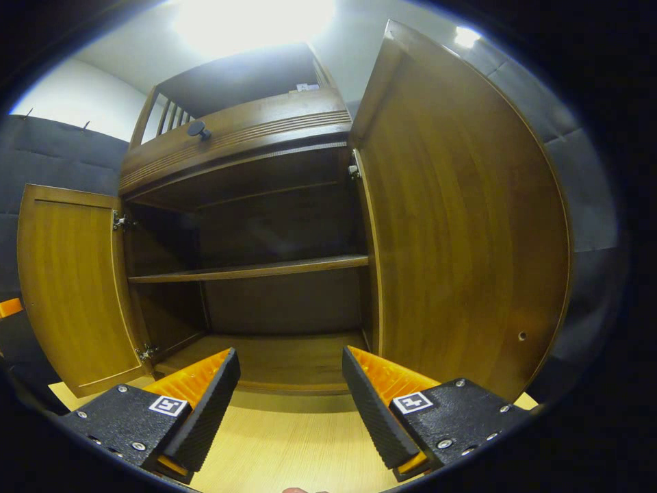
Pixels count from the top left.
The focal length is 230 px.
1. Give the pixel coordinates of the small round dark knob. (Use unknown if it's out of view.)
(198, 128)
2. Give me the depth of the spot at (156, 312). I need it in m. A rough figure will do. Number only.
0.40
3. Point to the shoe cabinet. (Use unknown if it's out of view.)
(233, 147)
